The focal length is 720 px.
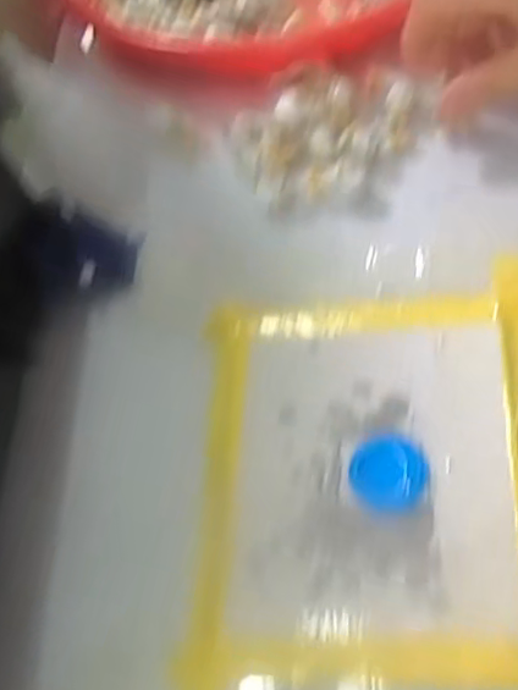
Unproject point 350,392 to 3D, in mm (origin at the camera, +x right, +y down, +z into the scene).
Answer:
(38, 19, 295)

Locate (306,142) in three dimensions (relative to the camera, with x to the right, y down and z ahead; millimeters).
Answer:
(24, -100, 352)

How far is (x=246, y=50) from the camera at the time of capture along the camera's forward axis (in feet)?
1.258

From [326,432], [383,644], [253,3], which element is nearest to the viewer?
[383,644]

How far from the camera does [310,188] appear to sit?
0.345 meters

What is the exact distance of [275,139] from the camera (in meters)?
0.353

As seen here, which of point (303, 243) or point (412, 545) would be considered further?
point (303, 243)

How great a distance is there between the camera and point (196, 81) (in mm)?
386

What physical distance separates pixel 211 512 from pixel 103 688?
7.1cm

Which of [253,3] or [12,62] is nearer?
[12,62]

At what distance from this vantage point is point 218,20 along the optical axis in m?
0.396

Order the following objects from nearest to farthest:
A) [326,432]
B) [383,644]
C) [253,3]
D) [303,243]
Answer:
[383,644]
[326,432]
[303,243]
[253,3]

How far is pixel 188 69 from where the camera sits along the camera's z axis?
38.3 cm

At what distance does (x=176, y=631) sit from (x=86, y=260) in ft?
0.549

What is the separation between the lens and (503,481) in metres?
0.266

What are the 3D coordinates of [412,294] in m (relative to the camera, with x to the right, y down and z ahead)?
(0.068, -0.022, 0.313)

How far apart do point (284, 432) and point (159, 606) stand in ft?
0.261

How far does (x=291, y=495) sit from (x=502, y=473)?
0.081 m

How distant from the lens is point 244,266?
341 mm

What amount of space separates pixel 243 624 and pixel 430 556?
72 mm

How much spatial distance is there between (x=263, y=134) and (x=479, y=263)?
0.125 metres

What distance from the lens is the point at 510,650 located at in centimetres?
24.2

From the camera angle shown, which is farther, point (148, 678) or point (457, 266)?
point (457, 266)
